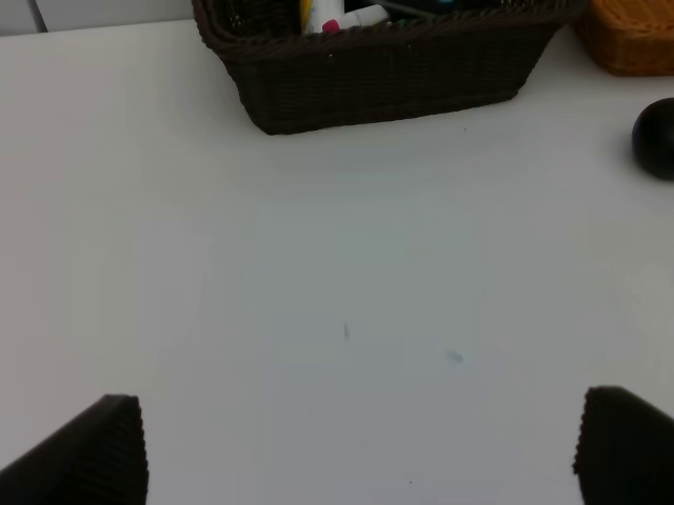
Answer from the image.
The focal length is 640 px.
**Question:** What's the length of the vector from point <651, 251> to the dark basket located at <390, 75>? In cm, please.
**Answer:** 23.9

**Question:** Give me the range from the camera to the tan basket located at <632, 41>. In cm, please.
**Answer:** 55.5

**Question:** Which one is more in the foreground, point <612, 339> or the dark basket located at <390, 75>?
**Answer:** point <612, 339>

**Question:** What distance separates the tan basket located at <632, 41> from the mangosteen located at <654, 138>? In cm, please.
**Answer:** 11.0

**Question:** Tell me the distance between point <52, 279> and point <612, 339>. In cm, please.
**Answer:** 38.4

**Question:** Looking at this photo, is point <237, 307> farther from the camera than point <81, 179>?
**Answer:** No.

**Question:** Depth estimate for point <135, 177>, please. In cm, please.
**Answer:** 50.7

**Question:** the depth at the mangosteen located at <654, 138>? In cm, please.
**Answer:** 49.8

